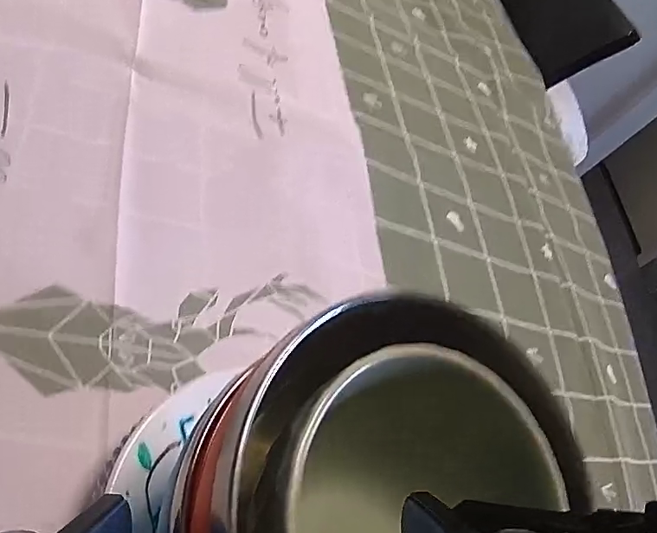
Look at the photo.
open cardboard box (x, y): no open cardboard box in view
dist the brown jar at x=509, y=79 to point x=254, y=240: not found
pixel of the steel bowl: x=263, y=399
